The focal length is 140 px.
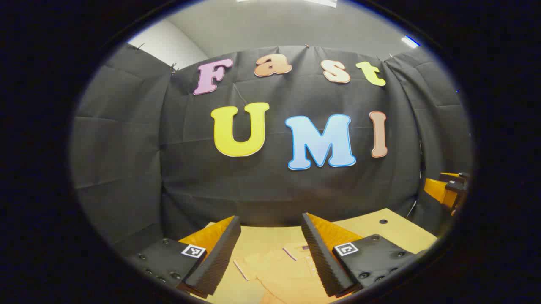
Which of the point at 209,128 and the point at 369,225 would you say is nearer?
the point at 369,225

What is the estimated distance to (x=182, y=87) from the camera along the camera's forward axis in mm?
804

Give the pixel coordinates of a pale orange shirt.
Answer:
[281,272]

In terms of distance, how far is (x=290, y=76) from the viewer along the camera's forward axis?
75.5 centimetres

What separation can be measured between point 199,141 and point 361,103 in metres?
1.131

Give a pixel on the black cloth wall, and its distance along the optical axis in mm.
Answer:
[270,181], 747 mm

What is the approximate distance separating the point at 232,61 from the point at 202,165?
3.014ft

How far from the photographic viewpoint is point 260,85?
775mm

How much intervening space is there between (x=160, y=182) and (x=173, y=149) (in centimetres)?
33.5

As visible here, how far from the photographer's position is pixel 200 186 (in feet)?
2.478

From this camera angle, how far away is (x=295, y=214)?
73.9 centimetres

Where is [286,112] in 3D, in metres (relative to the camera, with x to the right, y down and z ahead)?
(0.091, -0.285, 0.756)

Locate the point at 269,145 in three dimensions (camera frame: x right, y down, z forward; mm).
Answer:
(-8, -62, 755)

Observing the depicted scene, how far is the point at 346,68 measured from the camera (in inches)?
28.34

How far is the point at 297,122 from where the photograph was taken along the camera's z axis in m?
0.744

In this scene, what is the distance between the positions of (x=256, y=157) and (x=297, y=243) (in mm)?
574

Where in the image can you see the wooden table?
(393,230)

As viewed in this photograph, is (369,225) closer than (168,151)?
Yes

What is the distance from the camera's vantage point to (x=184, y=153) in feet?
2.526
